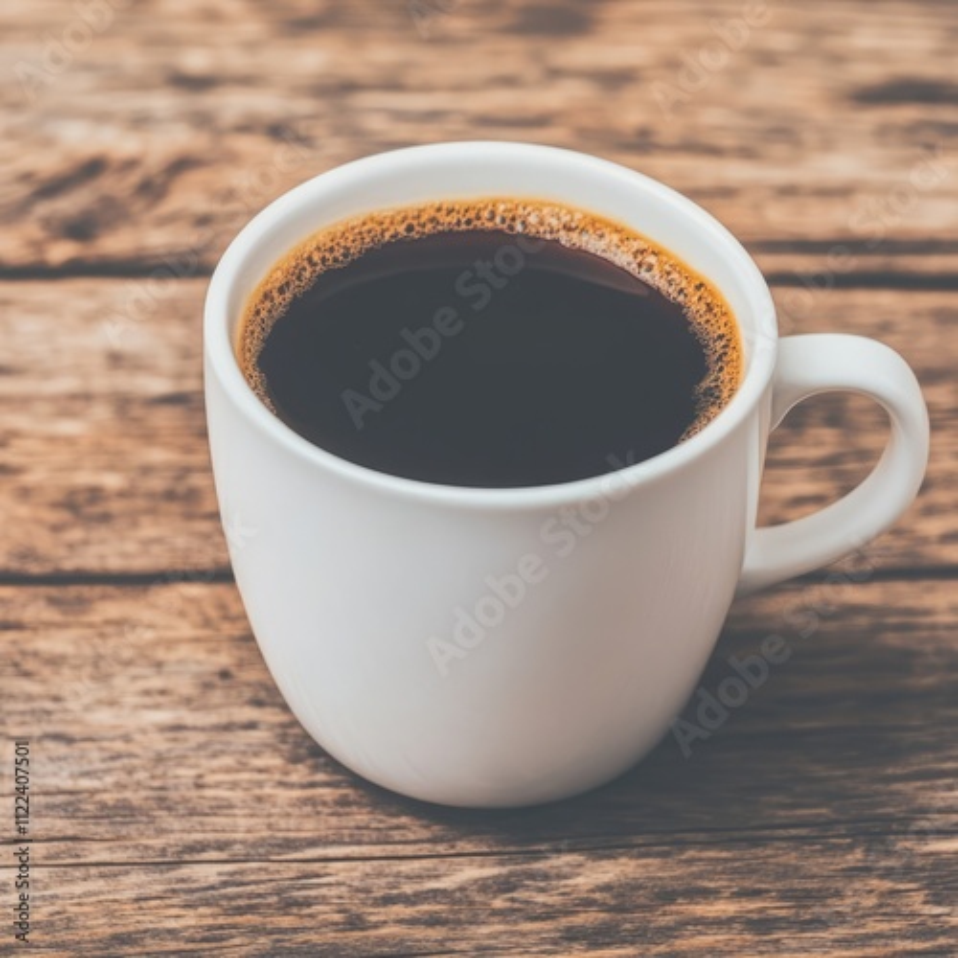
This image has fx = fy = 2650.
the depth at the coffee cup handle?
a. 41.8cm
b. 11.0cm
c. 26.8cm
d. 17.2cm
a
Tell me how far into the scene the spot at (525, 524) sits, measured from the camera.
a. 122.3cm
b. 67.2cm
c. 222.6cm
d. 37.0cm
d
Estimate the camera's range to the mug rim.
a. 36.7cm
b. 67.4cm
a
